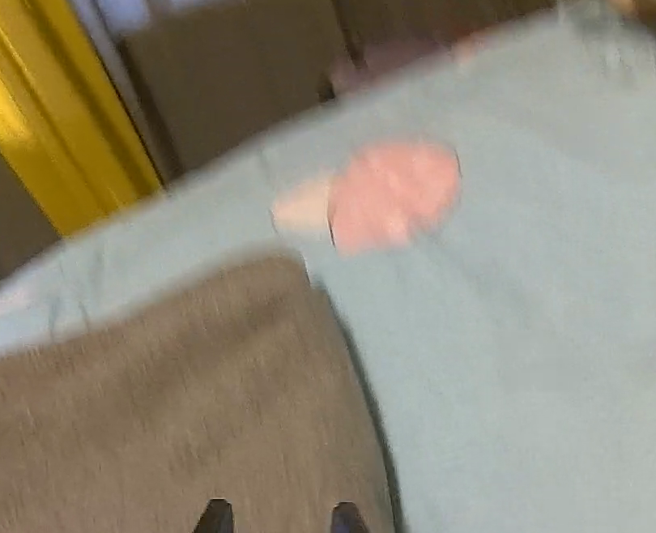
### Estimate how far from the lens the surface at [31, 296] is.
52.4 centimeters

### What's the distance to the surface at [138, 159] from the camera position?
120.2 centimeters

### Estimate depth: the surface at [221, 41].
118.5 centimeters

